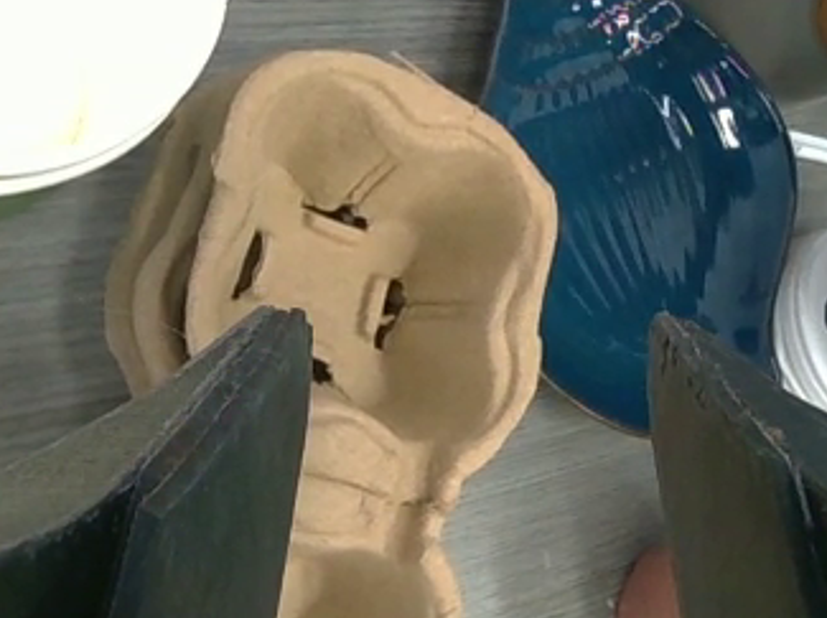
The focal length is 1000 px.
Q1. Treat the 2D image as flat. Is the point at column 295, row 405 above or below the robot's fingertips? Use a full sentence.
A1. The point at column 295, row 405 appears below the robot's fingertips in the 2D image.

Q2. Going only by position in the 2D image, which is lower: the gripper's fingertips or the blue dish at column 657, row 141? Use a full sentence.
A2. The gripper's fingertips are lower in the 2D image.

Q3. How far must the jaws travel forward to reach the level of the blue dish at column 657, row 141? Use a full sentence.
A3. Ignoring sideways offset, the blue dish at column 657, row 141 is ahead of the fingertips along the gripper's axis by 0.190 meters.

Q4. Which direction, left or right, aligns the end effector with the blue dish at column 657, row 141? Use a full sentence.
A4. Measured against the claw, the blue dish at column 657, row 141 lies right.

